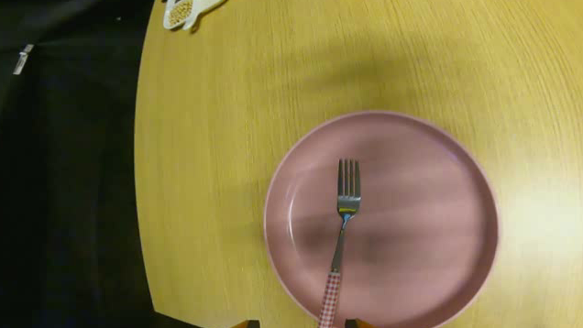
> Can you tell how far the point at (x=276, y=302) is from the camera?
~30.4 cm
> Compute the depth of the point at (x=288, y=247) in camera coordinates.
~28.1 cm
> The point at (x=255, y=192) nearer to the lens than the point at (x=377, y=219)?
no
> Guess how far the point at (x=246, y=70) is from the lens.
~35.5 cm
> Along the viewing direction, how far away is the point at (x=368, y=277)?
~24.6 cm
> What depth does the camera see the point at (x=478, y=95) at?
~21.7 cm
